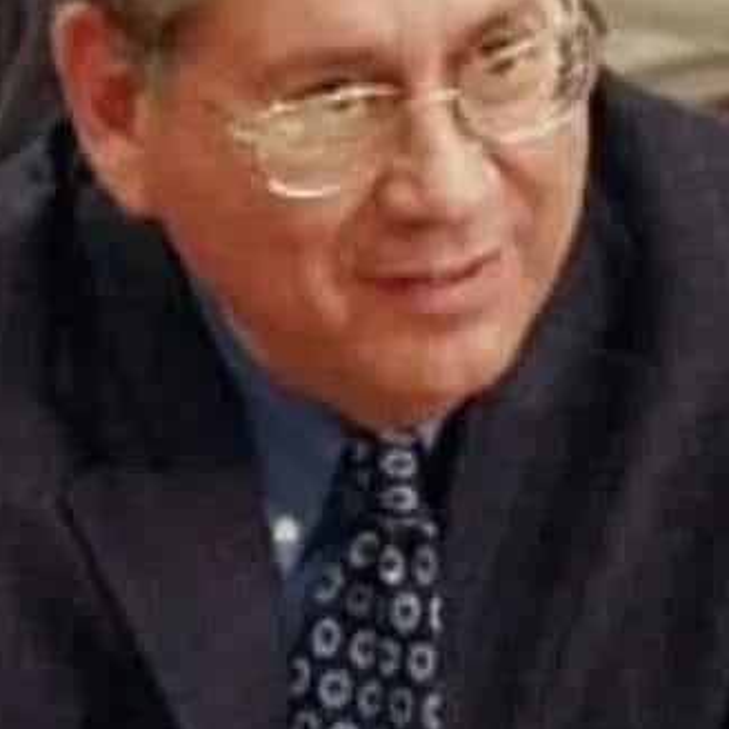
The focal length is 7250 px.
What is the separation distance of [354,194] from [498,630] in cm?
41

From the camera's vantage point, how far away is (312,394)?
123 inches

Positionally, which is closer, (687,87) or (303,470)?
(303,470)

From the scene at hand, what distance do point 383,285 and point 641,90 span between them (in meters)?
0.49

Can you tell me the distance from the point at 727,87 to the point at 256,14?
10.4 ft

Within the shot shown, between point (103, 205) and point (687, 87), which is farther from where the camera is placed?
point (687, 87)

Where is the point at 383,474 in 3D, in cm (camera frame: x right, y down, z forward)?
(1, 5, 317)

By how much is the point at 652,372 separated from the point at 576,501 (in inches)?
2.6

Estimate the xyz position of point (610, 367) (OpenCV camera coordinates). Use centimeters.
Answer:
(11, 0, 319)

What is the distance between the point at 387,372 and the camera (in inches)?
116

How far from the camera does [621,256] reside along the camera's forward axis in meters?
3.24

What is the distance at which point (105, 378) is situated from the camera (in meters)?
3.18

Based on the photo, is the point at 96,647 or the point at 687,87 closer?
the point at 96,647

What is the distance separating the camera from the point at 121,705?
3.15m

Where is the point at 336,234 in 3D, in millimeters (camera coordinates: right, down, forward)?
(-11, -51, 2853)

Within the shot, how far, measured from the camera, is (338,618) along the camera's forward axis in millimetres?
3182

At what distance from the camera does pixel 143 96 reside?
115 inches

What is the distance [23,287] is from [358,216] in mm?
380

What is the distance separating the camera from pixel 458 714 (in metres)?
3.17

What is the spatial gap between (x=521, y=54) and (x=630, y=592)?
0.40 m

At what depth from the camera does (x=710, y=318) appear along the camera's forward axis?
317 cm
